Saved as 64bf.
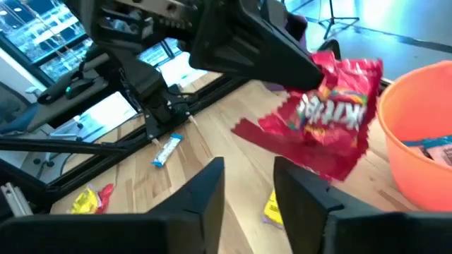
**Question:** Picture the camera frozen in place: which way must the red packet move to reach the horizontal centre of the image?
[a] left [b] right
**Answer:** a

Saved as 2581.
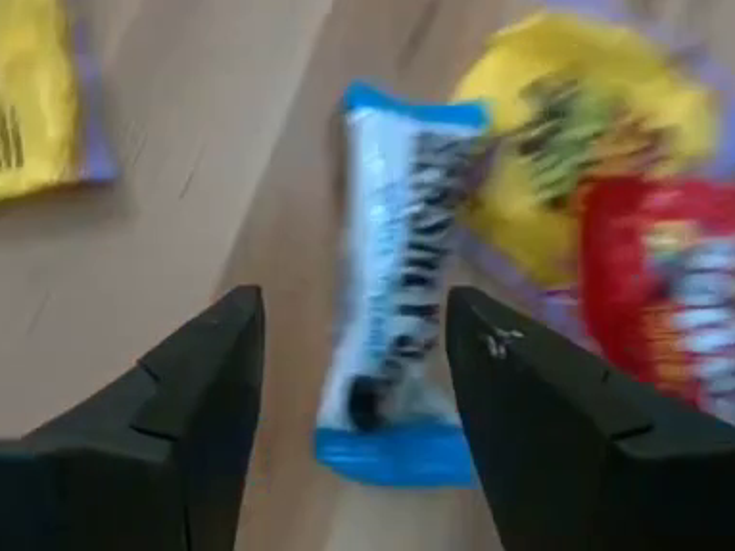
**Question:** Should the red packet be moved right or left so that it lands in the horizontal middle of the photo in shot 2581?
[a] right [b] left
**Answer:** b

